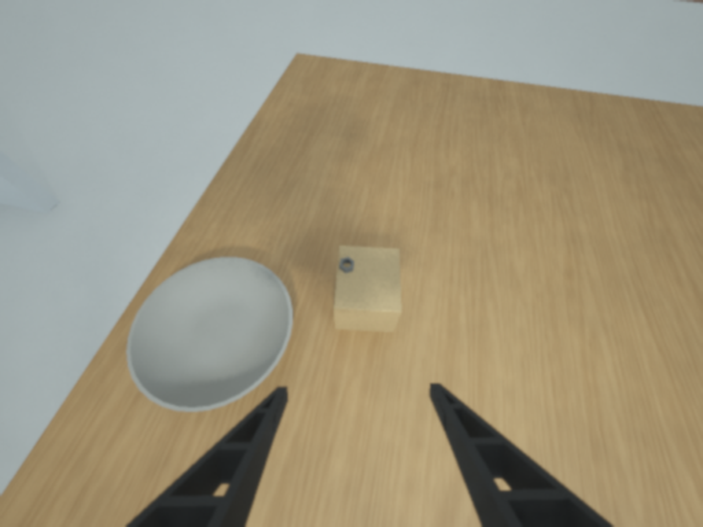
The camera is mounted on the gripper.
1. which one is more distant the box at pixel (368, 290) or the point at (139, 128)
the point at (139, 128)
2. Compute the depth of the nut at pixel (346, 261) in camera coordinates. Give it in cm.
28.1 centimeters
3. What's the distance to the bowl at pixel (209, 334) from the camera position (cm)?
29.7 centimeters
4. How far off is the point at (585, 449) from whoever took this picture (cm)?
25.5 centimeters
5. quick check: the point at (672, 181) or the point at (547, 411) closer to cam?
the point at (547, 411)
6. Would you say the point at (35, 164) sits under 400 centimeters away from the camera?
yes
